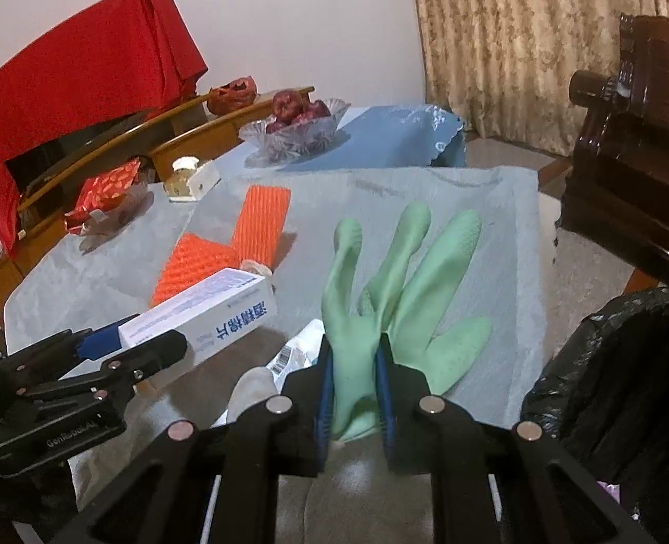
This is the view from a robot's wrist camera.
**Question:** What's the depth of the surface at 261,256 in this frame?
**Answer:** approximately 33.6cm

**Question:** How far apart, point to point, are the surface at 357,369 and the surface at 613,290?
**Answer:** approximately 109.4cm

**Question:** I want to know how far the surface at 471,139 is from the camera.
**Answer:** approximately 194.1cm

**Question:** Depth of the surface at 613,290 from the viewer?
**Answer:** approximately 74.1cm

**Question:** What's the range from the camera to the surface at 290,389?
**Answer:** approximately 8.7cm

